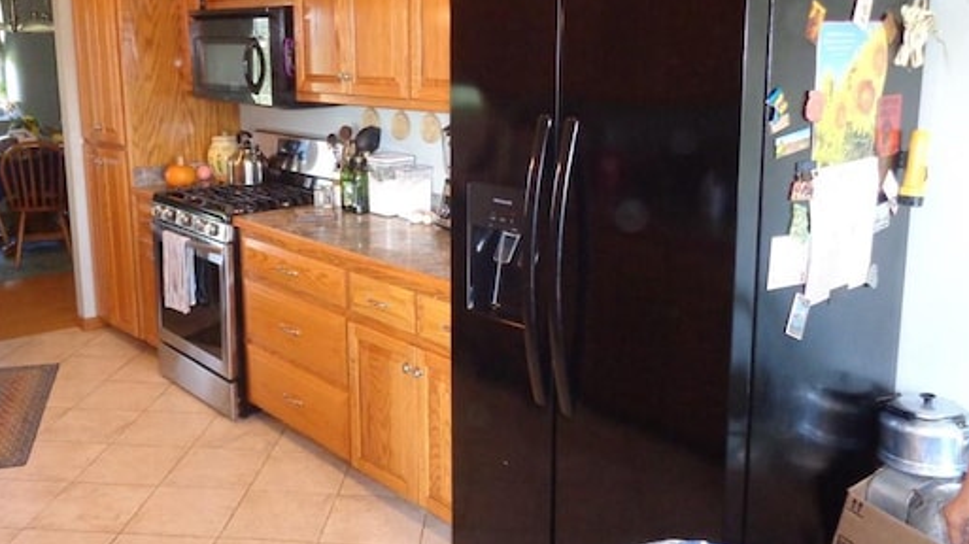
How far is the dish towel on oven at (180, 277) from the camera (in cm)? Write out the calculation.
Edge pixels: (176, 233), (180, 313)
Actual span ≈ 36.0 cm
Span in pixels = √((180 - 176)² + (313 - 233)²) = 80 px
Focal length ≈ 870 px
Distance from the camera = focal length × actual span / span in pixels = 870 × 36.0 / 80 = 391.5 cm
